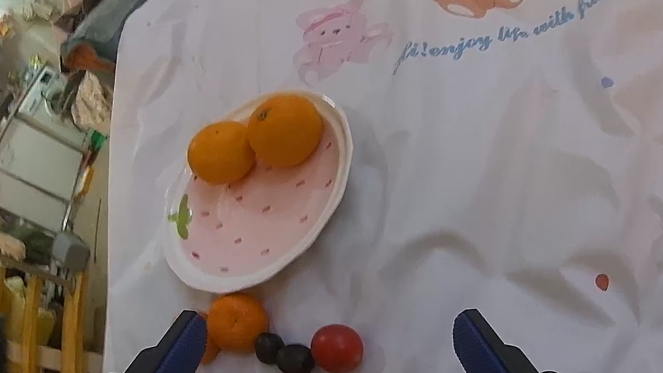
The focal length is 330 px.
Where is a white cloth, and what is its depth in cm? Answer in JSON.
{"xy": [522, 170], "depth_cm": 17.7}
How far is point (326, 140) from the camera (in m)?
0.264
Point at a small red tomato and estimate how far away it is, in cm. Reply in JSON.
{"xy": [335, 346], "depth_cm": 18.0}
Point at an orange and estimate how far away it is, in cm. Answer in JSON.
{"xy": [285, 127], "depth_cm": 24.1}
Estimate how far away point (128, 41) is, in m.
0.415
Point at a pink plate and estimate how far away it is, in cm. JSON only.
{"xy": [229, 237], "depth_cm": 28.0}
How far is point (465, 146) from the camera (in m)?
0.199
